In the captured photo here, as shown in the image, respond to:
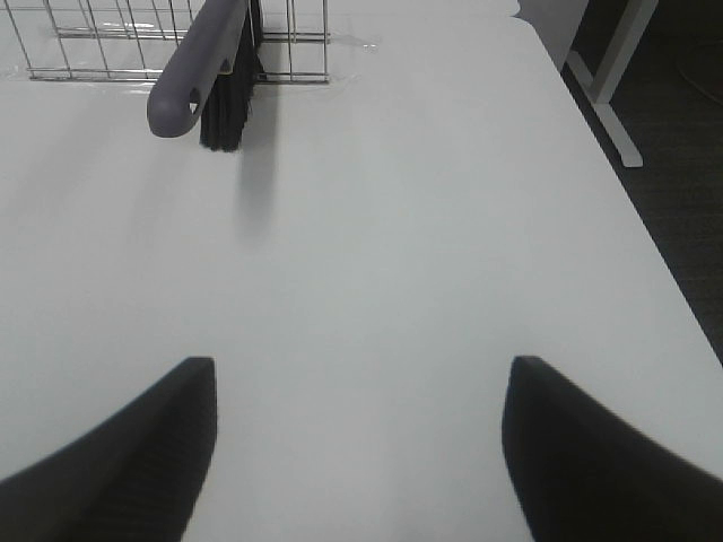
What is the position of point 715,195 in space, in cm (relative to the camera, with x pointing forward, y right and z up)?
(142.7, 88.4, 13.9)

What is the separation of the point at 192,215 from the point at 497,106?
12.86 inches

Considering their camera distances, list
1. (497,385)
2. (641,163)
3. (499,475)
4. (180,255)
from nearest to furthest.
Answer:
(499,475) < (497,385) < (180,255) < (641,163)

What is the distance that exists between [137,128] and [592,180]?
16.67 inches

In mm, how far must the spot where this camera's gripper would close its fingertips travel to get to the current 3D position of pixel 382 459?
250

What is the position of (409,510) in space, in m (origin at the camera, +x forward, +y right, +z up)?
(0.333, 0.028, -0.152)

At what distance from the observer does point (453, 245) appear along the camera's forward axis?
0.461 metres

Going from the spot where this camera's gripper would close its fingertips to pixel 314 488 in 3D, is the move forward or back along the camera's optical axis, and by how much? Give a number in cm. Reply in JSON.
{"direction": "forward", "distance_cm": 21.7}

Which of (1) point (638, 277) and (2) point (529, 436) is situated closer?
(2) point (529, 436)

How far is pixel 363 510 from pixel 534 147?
37.1 cm

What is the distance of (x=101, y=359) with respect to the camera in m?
0.379

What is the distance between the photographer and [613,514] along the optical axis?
76 millimetres

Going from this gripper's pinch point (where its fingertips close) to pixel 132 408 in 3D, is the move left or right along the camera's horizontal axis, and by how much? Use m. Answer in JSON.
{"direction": "left", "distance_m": 0.037}

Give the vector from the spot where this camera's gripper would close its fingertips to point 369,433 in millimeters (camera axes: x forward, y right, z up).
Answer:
(239, 5, -84)

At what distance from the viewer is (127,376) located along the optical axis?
373 millimetres

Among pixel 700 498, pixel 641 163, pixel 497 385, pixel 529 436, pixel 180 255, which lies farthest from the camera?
pixel 641 163

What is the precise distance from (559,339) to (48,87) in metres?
0.522

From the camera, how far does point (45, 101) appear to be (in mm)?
543

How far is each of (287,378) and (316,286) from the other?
0.255 feet

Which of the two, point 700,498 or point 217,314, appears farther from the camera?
point 217,314

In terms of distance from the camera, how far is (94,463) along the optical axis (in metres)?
0.076

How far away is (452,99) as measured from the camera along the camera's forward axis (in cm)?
58.7

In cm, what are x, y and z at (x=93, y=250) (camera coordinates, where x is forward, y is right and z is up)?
(43.5, -20.5, 0.1)

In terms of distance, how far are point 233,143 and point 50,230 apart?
6.54 inches

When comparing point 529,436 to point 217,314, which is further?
point 217,314

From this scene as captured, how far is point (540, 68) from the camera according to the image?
0.634 metres

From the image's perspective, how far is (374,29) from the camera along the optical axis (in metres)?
0.661
